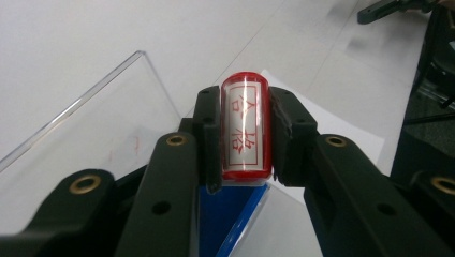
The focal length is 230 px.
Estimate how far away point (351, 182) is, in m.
0.061
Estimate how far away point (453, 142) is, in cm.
103.0
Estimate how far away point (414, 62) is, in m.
0.311
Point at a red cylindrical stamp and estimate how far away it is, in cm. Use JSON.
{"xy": [245, 105], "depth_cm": 10.3}
